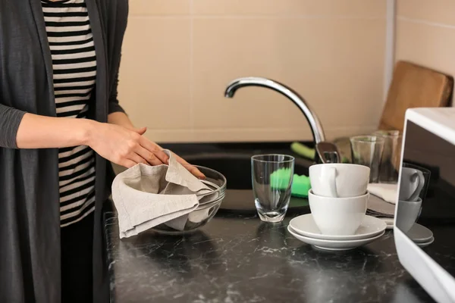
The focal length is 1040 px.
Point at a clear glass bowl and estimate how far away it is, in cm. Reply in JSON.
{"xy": [203, 206], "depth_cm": 174.2}
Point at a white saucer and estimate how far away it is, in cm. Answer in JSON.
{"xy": [333, 242], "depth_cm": 164.7}
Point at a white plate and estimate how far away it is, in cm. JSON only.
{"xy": [314, 232], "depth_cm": 169.0}
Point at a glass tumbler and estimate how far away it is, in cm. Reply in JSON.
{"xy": [271, 185], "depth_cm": 178.2}
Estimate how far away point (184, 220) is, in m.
1.728
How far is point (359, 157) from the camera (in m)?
2.056
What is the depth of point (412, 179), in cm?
152.3
